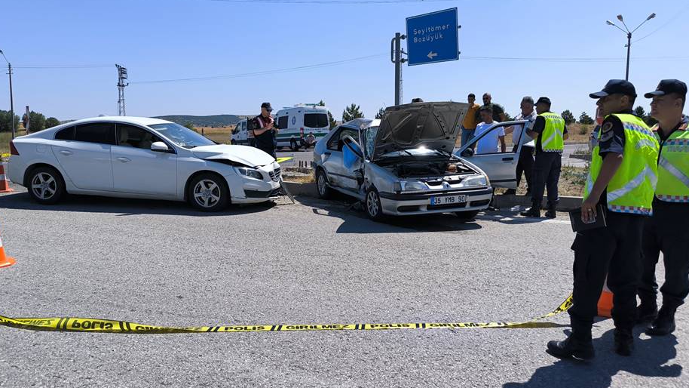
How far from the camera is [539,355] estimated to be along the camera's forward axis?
11.7ft

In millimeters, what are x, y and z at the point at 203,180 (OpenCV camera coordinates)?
(-2267, -213, 8785)

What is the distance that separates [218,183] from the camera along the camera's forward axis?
28.8 ft

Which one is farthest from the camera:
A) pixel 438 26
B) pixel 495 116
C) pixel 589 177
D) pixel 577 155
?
pixel 577 155

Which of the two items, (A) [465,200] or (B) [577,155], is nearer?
(A) [465,200]

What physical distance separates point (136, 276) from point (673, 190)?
4476 mm

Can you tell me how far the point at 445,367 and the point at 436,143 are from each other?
20.6ft

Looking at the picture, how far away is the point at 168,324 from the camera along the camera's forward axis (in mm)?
3957

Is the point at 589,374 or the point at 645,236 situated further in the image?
the point at 645,236

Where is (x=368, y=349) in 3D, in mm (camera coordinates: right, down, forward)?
(152, 1000, 3578)

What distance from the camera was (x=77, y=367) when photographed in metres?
3.23

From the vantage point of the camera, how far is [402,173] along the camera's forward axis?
27.5 feet

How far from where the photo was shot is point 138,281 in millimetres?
4942

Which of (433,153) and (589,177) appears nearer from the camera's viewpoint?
(589,177)

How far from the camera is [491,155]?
963cm

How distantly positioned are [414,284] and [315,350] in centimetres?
173

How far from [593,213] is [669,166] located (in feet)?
3.51

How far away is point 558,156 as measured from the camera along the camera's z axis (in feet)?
28.3

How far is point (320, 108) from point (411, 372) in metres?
27.3

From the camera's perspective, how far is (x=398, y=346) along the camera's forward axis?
3.64 metres

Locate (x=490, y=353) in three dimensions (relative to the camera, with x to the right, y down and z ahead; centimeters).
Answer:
(93, 101, 356)

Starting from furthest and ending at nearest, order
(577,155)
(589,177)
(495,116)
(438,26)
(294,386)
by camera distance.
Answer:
(577,155), (438,26), (495,116), (589,177), (294,386)

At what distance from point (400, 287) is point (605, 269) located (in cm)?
192
